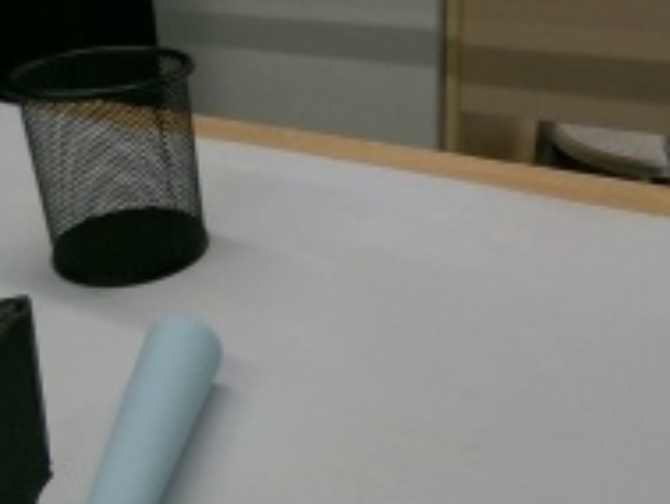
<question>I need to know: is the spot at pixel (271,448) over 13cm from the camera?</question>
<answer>Yes</answer>
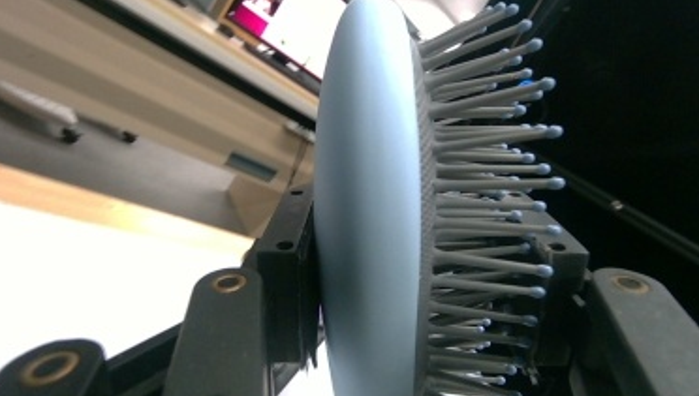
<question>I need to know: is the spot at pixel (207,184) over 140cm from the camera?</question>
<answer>Yes</answer>
